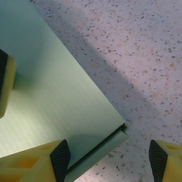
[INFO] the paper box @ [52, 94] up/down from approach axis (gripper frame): Up by 2.5 centimetres
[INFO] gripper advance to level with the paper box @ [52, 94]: 2.3 centimetres
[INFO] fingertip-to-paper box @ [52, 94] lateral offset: Left by 3.9 centimetres
